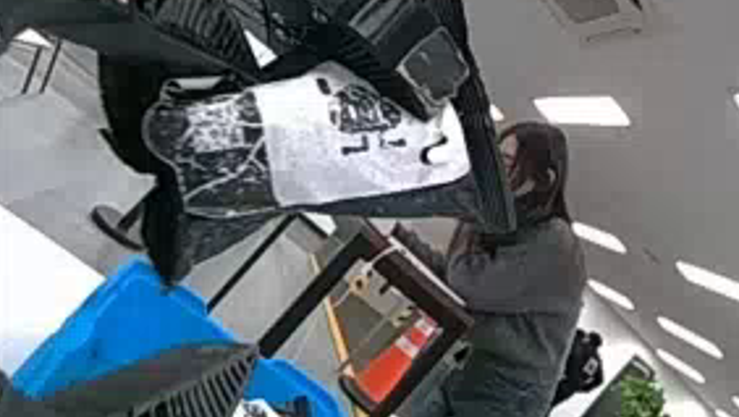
**How far back from the lens is pixel (640, 145)? In feet, please.**
13.2

**does the camera sit more than 30 ft from pixel (108, 163)
Answer yes or no.**
No

**Find the distance between pixel (719, 161) and pixel (680, 121). In feet, please.**
1.2

**Determine the distance from pixel (108, 163) to pixel (640, 145). In feet, please.**
12.7

**For this image, is pixel (724, 77) less than 20 ft away from the camera? Answer yes or no.**
Yes

**Of the two, pixel (661, 32) and pixel (203, 310), which one is farther back?**
pixel (661, 32)

**Guess how far pixel (719, 161) is from the lens. In feet, please.**
11.2

